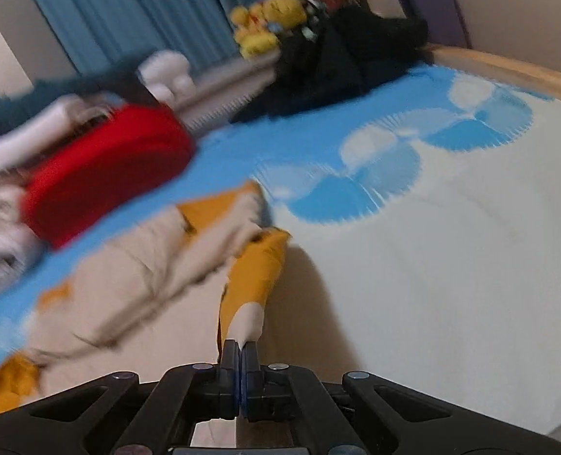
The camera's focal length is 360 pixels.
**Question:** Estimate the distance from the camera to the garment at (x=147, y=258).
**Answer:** 622 millimeters

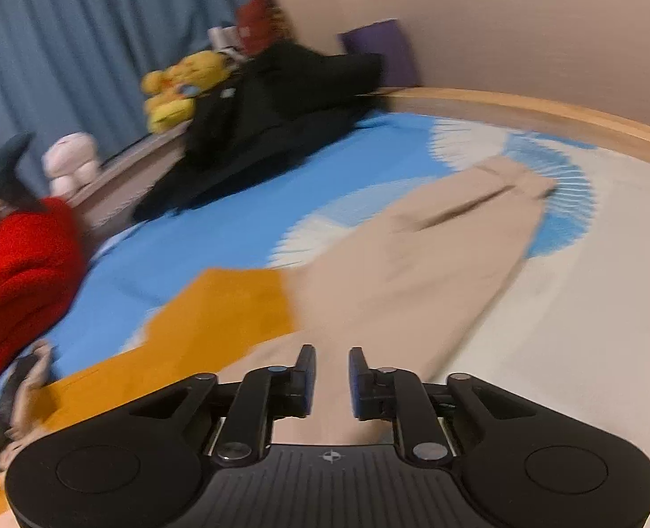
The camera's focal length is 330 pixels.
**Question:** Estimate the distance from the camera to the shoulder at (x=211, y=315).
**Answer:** 305 millimeters

